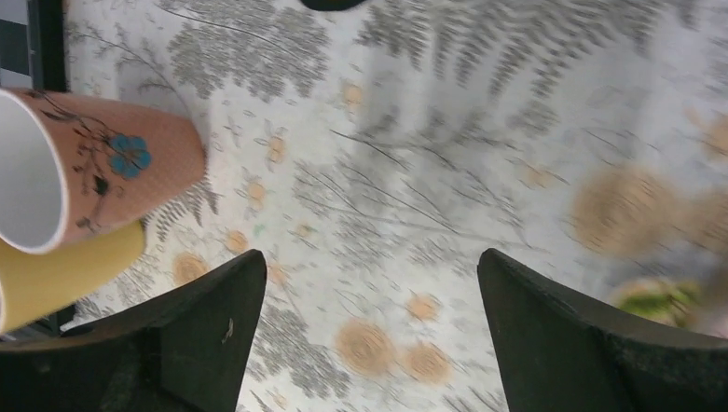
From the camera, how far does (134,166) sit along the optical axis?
219mm

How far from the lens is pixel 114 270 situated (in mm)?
306

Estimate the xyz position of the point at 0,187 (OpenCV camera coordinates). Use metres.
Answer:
(-0.199, -0.010, 0.224)

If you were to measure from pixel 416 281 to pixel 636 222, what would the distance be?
0.391 ft

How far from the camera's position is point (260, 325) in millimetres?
299

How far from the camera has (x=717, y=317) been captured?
18.4 cm

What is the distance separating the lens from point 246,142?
0.879ft

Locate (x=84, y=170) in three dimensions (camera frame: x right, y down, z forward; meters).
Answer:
(-0.132, -0.017, 0.193)

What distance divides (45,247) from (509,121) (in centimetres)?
24.1

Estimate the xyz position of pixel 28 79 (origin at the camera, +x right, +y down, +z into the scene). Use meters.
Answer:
(-0.252, -0.095, 0.306)

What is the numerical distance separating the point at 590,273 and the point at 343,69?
0.570 feet

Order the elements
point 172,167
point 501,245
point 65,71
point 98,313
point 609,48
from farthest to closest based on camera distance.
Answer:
point 98,313, point 65,71, point 172,167, point 501,245, point 609,48

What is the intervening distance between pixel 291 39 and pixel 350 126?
0.206ft

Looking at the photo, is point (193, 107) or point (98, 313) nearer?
point (193, 107)

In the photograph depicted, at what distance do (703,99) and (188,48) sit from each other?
0.288 m

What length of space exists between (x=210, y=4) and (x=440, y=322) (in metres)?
0.245

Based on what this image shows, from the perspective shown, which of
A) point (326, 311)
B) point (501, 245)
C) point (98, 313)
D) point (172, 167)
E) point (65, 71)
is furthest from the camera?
point (98, 313)

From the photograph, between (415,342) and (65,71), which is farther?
(65,71)

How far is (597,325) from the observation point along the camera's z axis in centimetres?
7.6

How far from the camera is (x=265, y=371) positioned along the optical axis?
30.7 cm

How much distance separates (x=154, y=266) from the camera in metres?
0.329

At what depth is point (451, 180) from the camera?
8.73 inches

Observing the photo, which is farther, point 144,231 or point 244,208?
point 144,231
